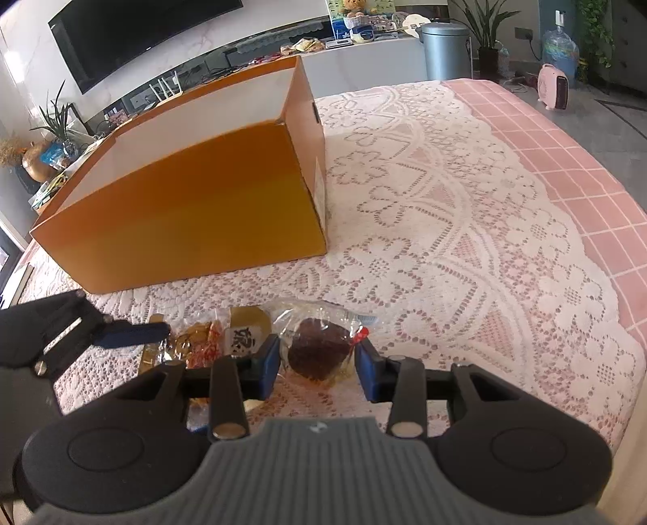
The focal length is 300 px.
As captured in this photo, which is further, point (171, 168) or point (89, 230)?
point (89, 230)

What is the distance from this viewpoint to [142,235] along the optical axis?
21.3 cm

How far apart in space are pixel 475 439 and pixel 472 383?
0.025 meters

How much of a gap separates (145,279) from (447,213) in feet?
0.925

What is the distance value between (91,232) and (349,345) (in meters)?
0.234

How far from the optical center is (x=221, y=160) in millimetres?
167

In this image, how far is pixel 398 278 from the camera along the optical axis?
20.8 cm

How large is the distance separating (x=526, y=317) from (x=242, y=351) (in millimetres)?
180

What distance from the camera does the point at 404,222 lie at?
23.9cm

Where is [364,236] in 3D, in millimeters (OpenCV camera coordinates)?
(35, -29, 240)

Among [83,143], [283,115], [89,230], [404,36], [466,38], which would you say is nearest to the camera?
[283,115]

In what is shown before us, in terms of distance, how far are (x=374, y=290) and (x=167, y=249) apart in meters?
0.168

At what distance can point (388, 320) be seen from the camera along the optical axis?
19.0 cm

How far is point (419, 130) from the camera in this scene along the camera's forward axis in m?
0.329

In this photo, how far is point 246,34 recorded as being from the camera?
131.5 centimetres

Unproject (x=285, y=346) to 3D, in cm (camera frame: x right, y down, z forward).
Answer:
(-1.6, 3.5, 13.9)

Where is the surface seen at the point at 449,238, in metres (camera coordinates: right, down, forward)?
(0.100, -0.026, 0.219)

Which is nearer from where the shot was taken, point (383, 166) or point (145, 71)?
point (383, 166)

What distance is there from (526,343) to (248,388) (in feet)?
0.540

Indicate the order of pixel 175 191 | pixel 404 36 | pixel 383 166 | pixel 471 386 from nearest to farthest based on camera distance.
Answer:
pixel 471 386 < pixel 175 191 < pixel 383 166 < pixel 404 36

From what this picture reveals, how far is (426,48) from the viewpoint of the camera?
3.778 feet

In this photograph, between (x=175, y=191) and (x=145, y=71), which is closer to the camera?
(x=175, y=191)

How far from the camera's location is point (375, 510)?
38mm
